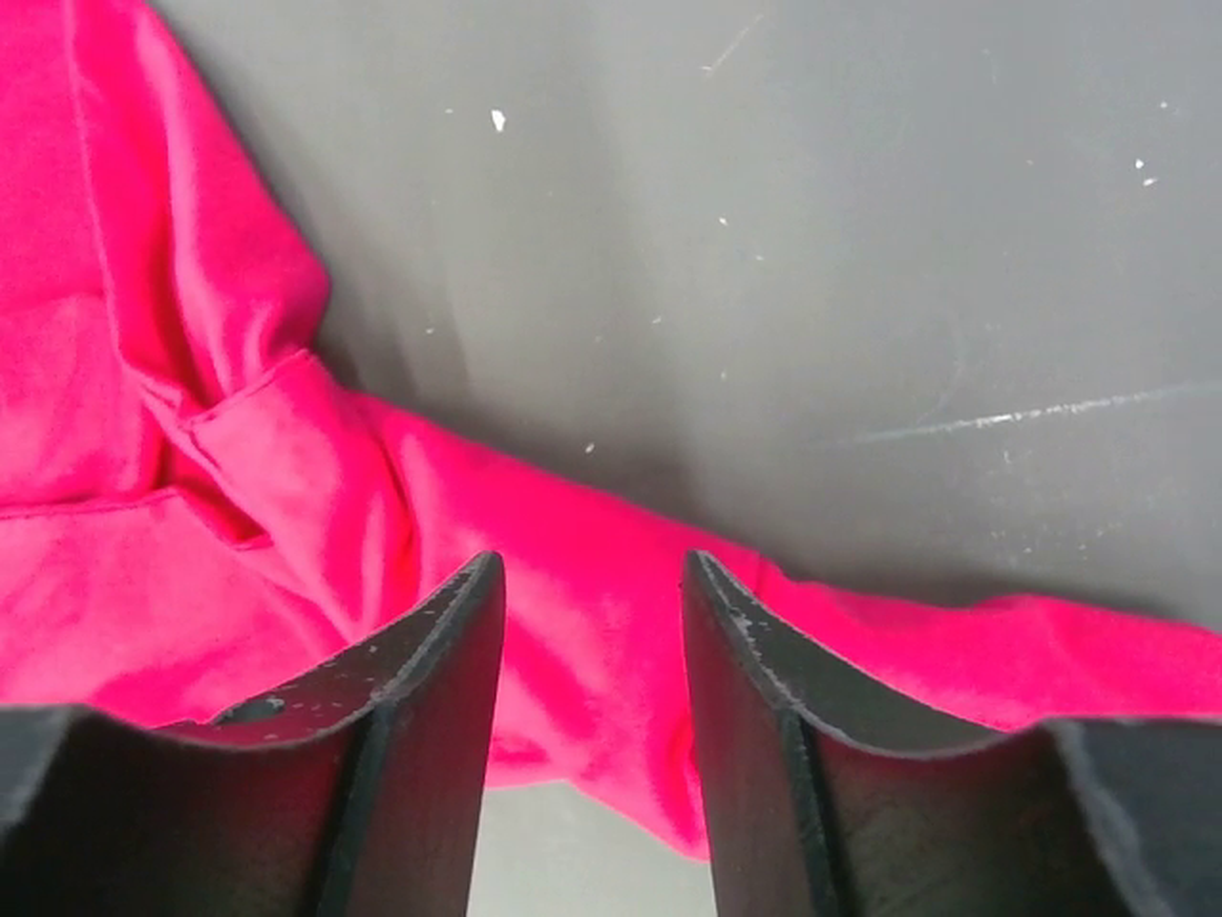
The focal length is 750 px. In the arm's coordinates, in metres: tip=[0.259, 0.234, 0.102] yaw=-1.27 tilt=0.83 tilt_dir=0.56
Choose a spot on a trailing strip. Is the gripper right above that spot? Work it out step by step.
Trailing strip: pixel (575, 595)
Where the gripper would land: (665, 514)
Offset right in the picture ≈ -0.020 m
Offset up in the picture ≈ -0.019 m
Picture right, in the arm's axes = (cos(yaw), sin(yaw)) = (cos(-1.27), sin(-1.27)) = (0.296, -0.955)
Picture up, in the arm's axes = (-sin(yaw), cos(yaw)) = (0.955, 0.296)
Move = offset right · picture right + offset up · picture up = -0.020 · (0.296, -0.955) + (-0.019) · (0.955, 0.296) = (-0.024, 0.013) m
Target = tip + move = (0.259, 0.234) + (-0.024, 0.013) = (0.235, 0.247) m
Distance to move = √((-0.024)² + 0.013²) = 0.027 m
Lined up (within 0.02 m)? 0.027 ≥ 0.02, so no
